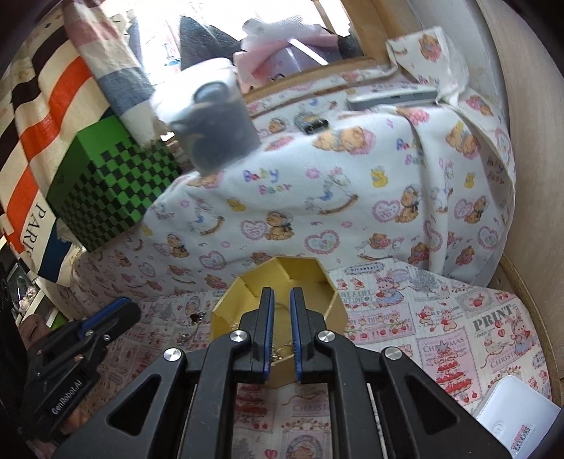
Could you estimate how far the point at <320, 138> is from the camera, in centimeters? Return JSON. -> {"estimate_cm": 15.6}
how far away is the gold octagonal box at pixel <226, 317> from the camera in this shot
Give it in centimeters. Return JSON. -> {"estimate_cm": 21.5}
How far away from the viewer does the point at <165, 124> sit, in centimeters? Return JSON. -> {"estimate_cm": 17.6}
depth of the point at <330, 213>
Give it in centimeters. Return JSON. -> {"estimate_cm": 19.3}
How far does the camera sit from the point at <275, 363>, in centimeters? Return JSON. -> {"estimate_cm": 13.0}
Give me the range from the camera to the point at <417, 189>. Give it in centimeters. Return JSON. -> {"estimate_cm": 17.0}
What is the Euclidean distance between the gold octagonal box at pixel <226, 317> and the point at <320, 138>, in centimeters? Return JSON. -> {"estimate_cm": 19.6}
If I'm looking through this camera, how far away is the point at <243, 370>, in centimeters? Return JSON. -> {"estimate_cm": 6.3}
